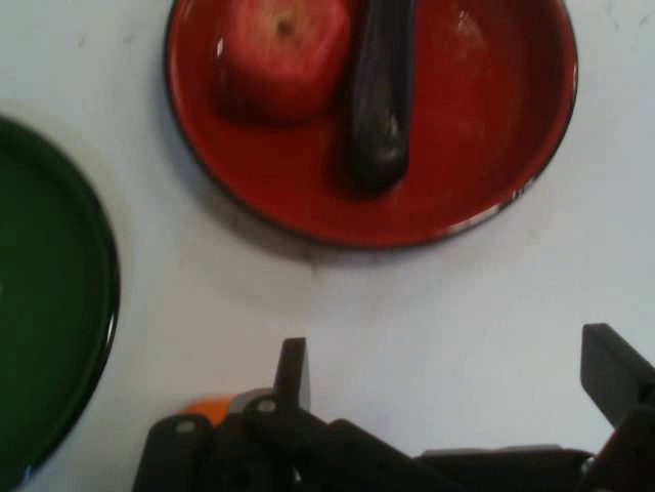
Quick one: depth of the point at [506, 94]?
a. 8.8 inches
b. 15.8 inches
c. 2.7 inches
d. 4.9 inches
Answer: b
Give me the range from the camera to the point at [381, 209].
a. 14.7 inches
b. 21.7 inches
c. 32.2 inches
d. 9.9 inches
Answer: a
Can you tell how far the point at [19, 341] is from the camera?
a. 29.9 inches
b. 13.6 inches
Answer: b
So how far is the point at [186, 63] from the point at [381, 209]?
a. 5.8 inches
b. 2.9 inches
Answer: a
